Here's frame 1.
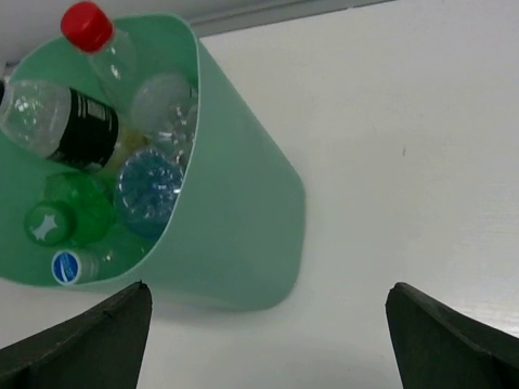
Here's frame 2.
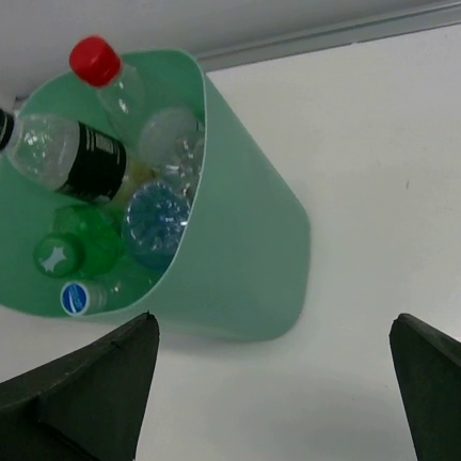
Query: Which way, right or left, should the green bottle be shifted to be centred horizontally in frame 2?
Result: right
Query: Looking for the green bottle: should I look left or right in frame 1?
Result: left
